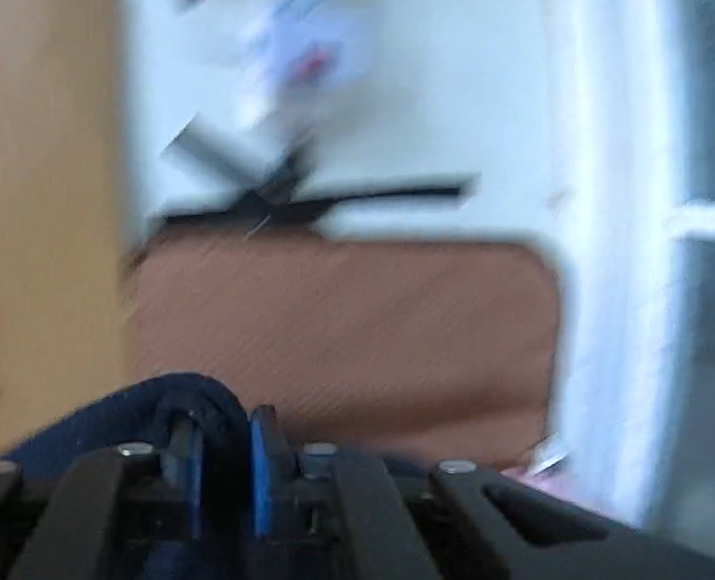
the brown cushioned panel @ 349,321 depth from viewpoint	0.426 m
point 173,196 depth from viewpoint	0.421 m
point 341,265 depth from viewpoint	0.422 m
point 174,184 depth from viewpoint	0.421 m
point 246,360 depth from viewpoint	0.413 m
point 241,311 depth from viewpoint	0.411 m
